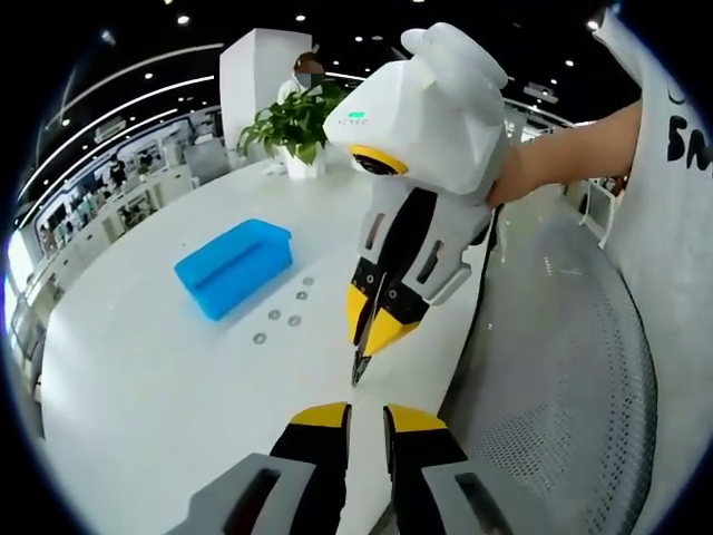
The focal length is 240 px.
- the blue container at x=235, y=265 → the washers at x=294, y=321 length: 0.17 m
- the tweezers at x=359, y=369 → the spot at pixel x=238, y=292 length: 0.20 m
- the spot at pixel x=371, y=130 → the spot at pixel x=226, y=256 length: 0.37 m
- the spot at pixel x=381, y=370 → the spot at pixel x=363, y=342 length: 0.07 m
